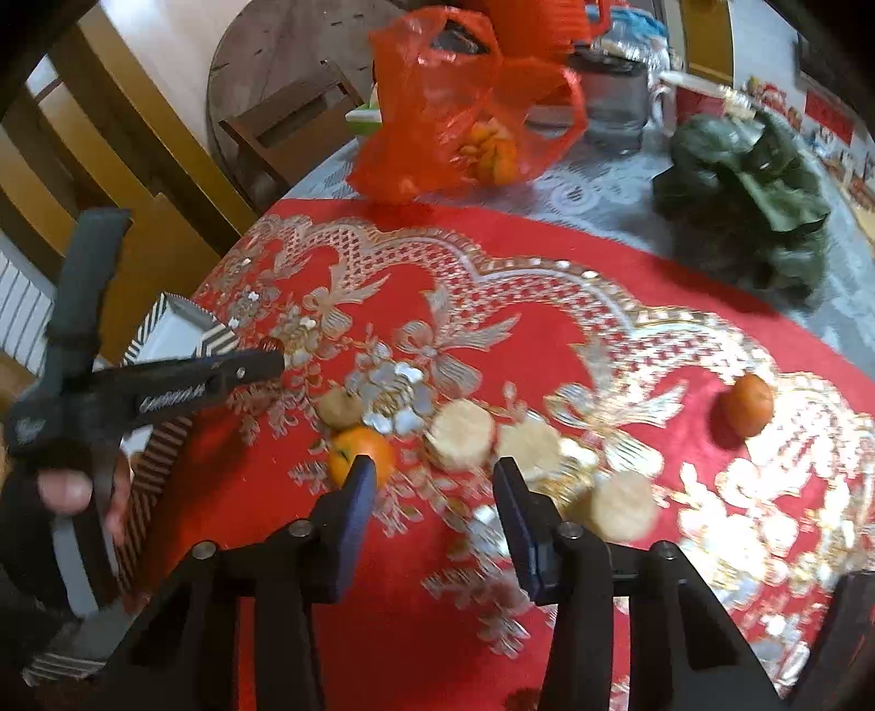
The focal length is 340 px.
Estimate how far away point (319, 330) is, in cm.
24.7
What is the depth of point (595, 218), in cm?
22.6
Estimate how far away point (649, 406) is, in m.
0.148
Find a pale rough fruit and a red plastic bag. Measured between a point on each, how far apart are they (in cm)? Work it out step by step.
Pale rough fruit: at (460, 435), depth ≈ 15.7 cm
Red plastic bag: at (436, 94), depth ≈ 16.1 cm
Gap in the image plane ≈ 21.1 cm
Depth gap = 16.1 - 15.7 = 0.4 cm
Distance = √(gap in the image plane² + depth gap²) = √(21.1² + 0.4²) = 21.1 cm
